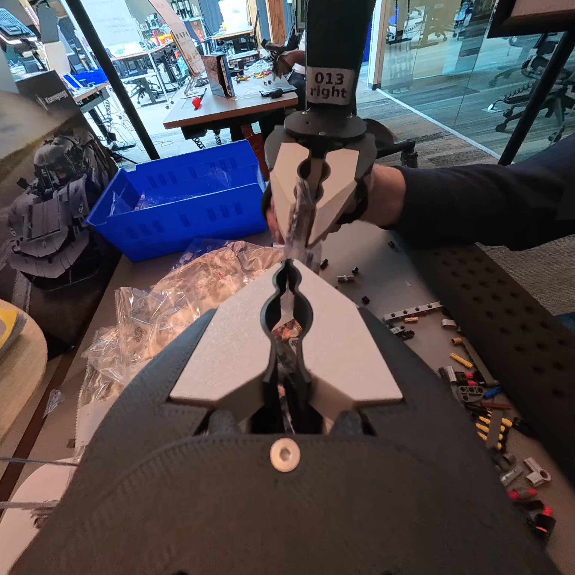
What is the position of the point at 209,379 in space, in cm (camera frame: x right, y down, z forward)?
(-2.2, 2.6, 6.8)

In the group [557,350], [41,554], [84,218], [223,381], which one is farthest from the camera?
[84,218]

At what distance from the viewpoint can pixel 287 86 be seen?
1.434m

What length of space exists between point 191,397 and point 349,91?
25.8 cm

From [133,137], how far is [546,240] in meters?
4.344

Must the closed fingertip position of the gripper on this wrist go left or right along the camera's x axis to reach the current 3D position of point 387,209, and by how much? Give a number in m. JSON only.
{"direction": "right", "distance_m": 0.131}

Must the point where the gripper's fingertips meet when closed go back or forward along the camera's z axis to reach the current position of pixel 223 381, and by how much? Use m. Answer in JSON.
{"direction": "back", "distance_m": 0.084}

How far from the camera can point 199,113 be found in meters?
1.346

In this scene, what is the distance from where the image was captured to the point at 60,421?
28.1cm

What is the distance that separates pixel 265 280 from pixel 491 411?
0.862ft

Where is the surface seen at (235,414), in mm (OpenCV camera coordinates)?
(-15, 36, 68)

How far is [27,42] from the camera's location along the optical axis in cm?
183.6

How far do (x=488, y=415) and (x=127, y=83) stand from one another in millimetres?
6843

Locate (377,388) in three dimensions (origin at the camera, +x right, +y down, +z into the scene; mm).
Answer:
(25, 28, 66)

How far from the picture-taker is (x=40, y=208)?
13.18 inches

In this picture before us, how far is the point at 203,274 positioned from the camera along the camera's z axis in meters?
0.374

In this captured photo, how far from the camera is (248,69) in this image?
198.8 centimetres

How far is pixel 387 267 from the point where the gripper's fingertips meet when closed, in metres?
0.265

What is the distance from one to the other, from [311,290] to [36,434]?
381mm

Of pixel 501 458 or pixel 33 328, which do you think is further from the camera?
pixel 501 458

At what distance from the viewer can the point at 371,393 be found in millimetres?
65

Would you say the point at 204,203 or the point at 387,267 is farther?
the point at 204,203

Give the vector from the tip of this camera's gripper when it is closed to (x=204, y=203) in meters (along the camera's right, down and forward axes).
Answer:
(-0.135, -0.121, 0.240)

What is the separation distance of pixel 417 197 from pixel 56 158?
1.752 feet

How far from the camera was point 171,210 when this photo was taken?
0.388 meters

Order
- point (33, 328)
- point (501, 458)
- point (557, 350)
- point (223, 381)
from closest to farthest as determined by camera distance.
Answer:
point (223, 381) < point (33, 328) < point (501, 458) < point (557, 350)

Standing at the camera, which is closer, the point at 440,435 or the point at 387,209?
the point at 440,435
